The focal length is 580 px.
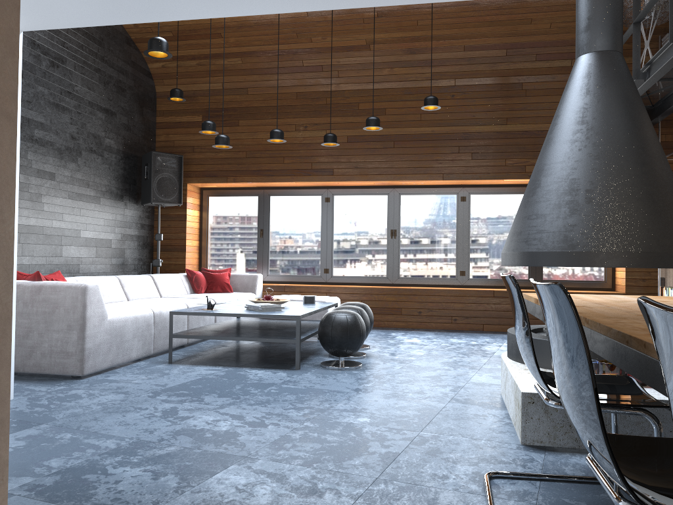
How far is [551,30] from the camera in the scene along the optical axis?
7.03 m

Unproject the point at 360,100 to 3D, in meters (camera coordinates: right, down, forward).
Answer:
(0.32, -2.04, 7.89)

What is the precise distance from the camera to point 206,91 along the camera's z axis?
327 inches

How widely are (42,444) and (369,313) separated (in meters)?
3.53

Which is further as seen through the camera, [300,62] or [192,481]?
[300,62]

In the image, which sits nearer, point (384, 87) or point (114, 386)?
point (114, 386)

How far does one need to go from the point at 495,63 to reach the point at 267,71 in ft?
9.96

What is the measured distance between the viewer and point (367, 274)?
327 inches

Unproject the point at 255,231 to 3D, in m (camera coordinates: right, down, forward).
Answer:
(-1.20, -0.29, 8.63)

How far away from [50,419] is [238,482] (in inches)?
55.7

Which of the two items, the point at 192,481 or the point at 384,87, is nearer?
the point at 192,481

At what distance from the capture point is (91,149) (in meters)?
6.94

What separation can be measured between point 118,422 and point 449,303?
5.25 m

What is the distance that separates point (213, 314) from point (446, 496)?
2997 mm

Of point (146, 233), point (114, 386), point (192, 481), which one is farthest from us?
point (146, 233)

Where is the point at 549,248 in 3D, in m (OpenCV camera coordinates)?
(1.24, -0.02, 3.38)

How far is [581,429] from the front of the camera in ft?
3.93

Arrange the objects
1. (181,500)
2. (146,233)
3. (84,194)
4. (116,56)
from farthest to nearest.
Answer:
(146,233) > (116,56) > (84,194) > (181,500)

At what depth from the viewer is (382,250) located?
8263 mm

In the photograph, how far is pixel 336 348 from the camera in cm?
468

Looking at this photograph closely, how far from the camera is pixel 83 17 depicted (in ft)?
11.0

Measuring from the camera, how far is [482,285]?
26.2 ft

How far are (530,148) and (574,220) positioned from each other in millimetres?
4417
